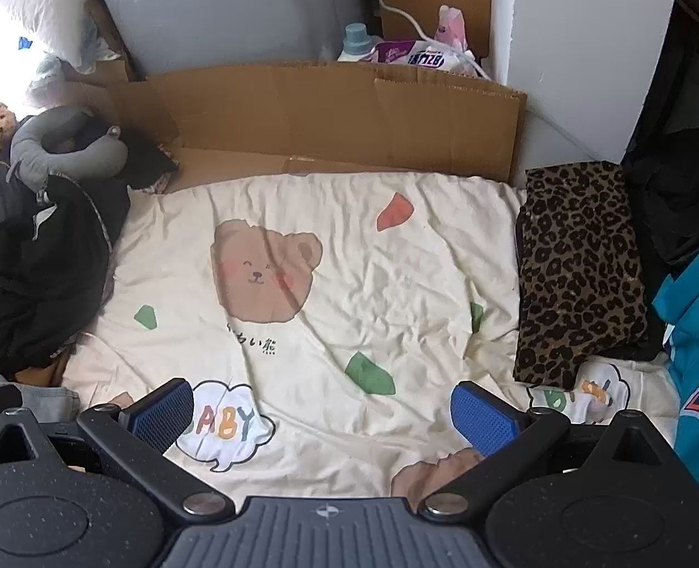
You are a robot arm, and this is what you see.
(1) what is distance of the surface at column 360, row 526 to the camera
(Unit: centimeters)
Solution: 5.3 cm, roughly.
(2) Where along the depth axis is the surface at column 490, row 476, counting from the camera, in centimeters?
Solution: The depth is 6.5 cm.
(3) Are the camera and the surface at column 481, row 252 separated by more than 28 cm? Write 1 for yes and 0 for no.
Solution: 1
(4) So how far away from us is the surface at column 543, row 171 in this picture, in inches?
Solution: Approximately 24.6 in.
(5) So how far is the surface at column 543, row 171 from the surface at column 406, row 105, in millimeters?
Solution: Somewhere around 257 mm.
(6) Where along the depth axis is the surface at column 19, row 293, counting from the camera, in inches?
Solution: About 22.0 in from the camera.
